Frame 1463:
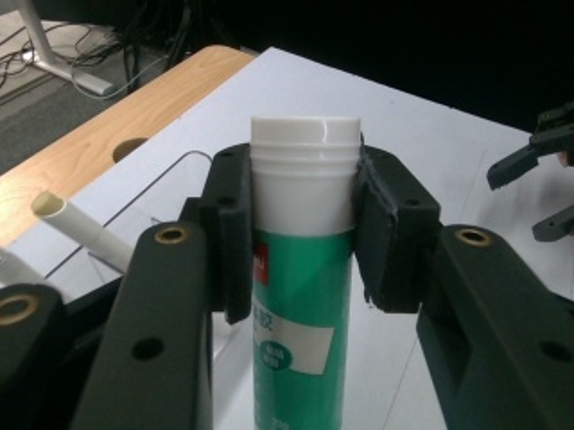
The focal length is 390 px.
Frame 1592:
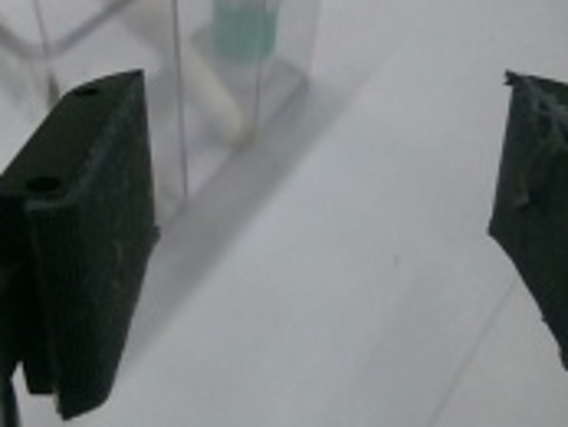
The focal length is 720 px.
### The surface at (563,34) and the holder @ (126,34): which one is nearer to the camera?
The holder @ (126,34).

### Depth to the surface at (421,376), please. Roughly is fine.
About 22 cm.

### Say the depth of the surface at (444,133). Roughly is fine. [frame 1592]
About 28 cm.

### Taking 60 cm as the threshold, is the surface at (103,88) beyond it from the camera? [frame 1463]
Yes.

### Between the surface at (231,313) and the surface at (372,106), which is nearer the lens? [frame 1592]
The surface at (231,313).

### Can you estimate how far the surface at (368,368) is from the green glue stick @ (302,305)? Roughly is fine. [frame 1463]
About 18 cm.

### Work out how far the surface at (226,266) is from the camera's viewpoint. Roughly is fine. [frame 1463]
About 8 cm.

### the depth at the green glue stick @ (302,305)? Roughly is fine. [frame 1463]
About 10 cm.

